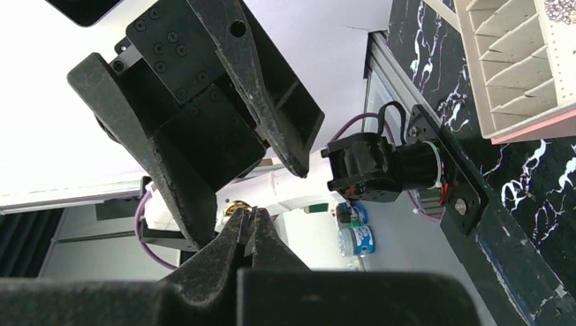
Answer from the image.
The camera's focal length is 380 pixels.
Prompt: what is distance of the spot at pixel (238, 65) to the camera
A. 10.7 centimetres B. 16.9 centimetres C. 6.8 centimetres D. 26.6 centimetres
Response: B

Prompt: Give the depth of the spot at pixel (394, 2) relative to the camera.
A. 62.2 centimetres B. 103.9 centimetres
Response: A

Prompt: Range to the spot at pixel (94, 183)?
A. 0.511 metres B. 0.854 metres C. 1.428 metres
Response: B

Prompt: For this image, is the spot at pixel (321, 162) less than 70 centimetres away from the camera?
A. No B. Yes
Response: B

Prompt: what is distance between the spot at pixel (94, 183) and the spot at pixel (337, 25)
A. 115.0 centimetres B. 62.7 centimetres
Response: B

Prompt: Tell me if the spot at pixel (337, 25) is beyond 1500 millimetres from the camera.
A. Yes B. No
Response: B

